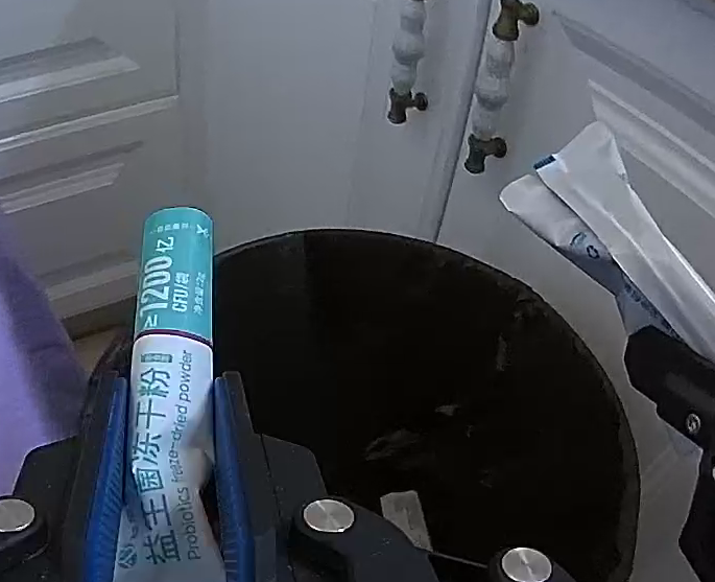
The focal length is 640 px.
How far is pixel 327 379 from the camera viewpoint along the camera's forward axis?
407 mm

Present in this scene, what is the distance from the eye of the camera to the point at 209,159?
0.806m

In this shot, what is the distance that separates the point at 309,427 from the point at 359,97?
0.263 metres

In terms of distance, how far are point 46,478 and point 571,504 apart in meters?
0.314

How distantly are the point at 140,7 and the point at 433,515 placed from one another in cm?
57.8

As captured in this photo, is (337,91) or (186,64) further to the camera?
(186,64)

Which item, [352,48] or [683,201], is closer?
[683,201]

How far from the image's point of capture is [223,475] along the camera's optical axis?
9.5 centimetres

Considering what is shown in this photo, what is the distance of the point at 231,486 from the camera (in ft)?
0.289

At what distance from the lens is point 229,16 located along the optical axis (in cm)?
63.7

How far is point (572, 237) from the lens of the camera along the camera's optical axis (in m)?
0.181

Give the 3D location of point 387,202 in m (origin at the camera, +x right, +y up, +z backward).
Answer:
(0.026, 0.072, -0.530)

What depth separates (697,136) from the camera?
0.296m

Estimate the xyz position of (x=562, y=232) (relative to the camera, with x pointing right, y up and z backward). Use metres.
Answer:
(0.061, 0.016, -0.184)

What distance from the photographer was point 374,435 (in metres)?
0.437

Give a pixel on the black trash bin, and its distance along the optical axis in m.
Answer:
[472, 397], 0.400 m

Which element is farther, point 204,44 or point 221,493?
point 204,44
